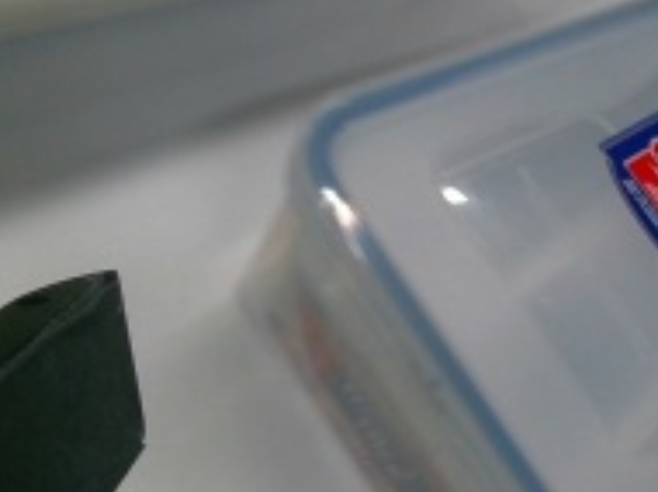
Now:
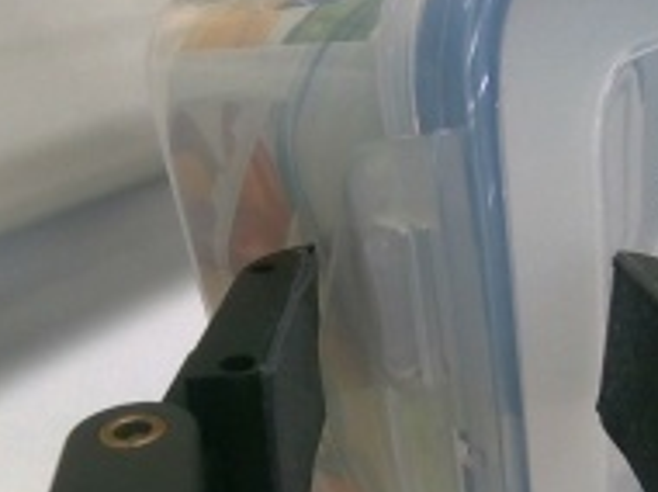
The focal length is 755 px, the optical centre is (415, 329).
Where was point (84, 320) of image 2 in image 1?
[155, 126]
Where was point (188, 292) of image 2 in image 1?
[275, 114]
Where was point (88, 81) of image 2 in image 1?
out of view
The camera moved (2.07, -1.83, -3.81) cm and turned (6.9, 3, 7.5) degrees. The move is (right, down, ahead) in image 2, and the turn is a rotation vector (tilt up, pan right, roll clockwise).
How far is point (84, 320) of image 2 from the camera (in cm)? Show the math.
In image 1: (155, 126)
Lens distortion: small
Corrected for the turn = (155, 126) rotated by (-6.9, -3, -7.5) degrees = (98, 255)
Parallax in y = 255 - 320 = -65 px
Pixels from centre = 255 - 329 = -74 px
Depth = (focal length * move down - pixels from centre * move ahead) / parallax = (755 * (-1.83) - (-74) * (-3.81)) / (-65) = (-1381.65 - 281.94) / (-65) = -1663.59 / (-65) = 25.6 cm
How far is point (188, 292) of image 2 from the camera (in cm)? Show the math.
In image 1: (275, 114)
Lens distortion: small
Corrected for the turn = (275, 114) rotated by (-6.9, -3, -7.5) degrees = (217, 229)
Parallax in y = 229 - 292 = -63 px
Pixels from centre = 229 - 329 = -100 px
Depth = (focal length * move down - pixels from centre * move ahead) / parallax = (755 * (-1.83) - (-100) * (-3.81)) / (-63) = (-1381.65 - 381) / (-63) = -1762.65 / (-63) = 28.0 cm
